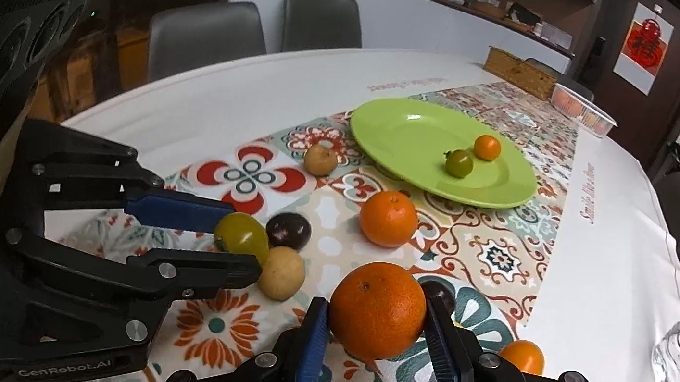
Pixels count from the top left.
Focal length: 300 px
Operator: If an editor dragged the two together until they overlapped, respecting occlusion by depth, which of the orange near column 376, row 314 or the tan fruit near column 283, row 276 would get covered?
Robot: the tan fruit
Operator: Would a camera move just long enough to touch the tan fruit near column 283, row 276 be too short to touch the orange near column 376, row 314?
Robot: no
